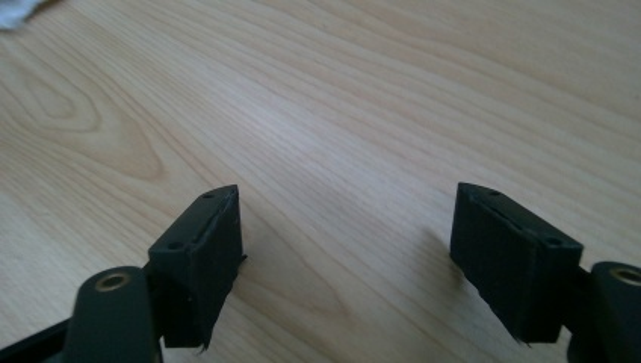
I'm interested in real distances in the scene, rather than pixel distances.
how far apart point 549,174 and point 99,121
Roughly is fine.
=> Point 549,174 and point 99,121 are 18 cm apart.
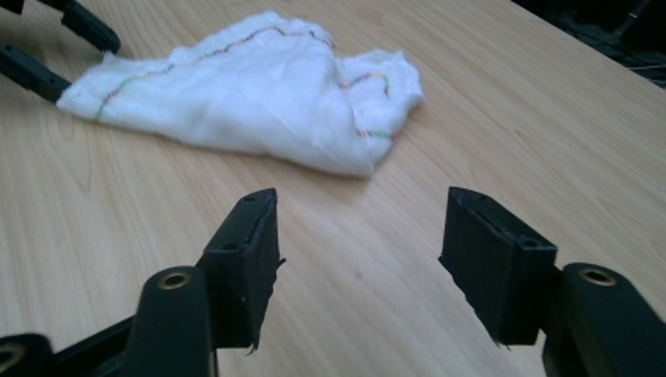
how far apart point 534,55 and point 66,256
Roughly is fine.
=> Point 534,55 and point 66,256 are 42 cm apart.
